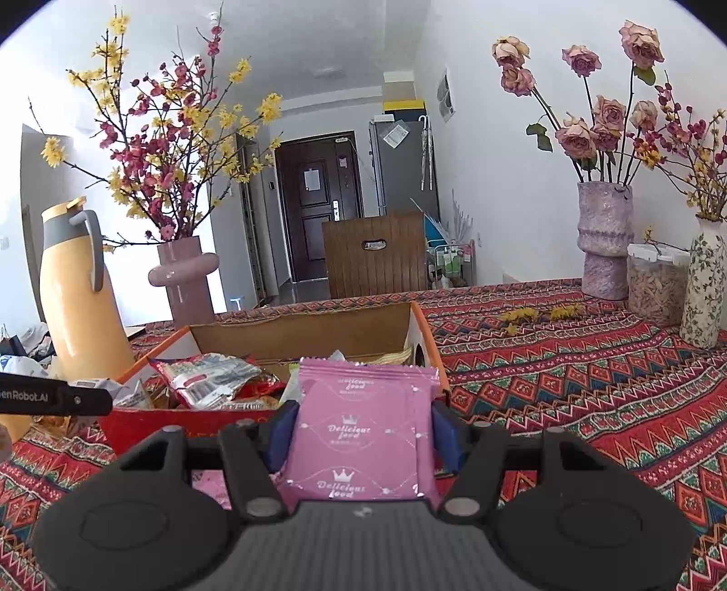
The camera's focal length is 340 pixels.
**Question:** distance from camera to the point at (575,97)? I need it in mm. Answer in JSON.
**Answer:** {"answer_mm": 664}

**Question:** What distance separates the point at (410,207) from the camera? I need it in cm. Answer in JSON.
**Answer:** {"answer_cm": 300.4}

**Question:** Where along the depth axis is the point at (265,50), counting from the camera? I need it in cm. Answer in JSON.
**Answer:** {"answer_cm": 235.8}

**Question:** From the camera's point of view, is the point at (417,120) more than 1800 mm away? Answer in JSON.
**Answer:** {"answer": true}

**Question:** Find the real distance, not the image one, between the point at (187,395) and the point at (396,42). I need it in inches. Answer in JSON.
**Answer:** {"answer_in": 136.3}

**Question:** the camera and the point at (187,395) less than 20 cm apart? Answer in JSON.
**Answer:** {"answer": false}

